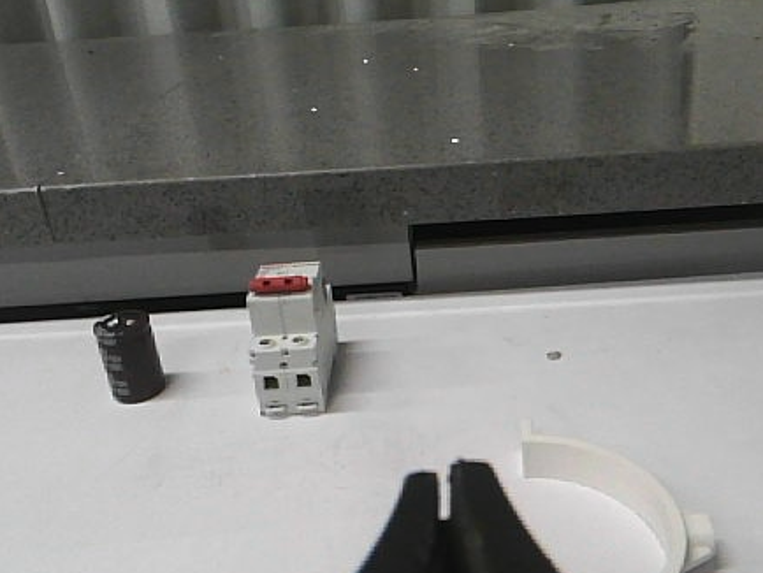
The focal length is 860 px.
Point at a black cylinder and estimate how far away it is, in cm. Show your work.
Location: (123, 334)
Edges: (117, 312), (142, 400)
Span in pixels = √((142 − 117)² + (400 − 312)²) = 91 px
Real span ≈ 5.2 cm
Distance = focal length × real span / span in pixels = 860 × 5.2 / 91 = 49.1 cm
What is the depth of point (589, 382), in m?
0.479
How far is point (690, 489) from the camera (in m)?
0.395
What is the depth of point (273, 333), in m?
0.464
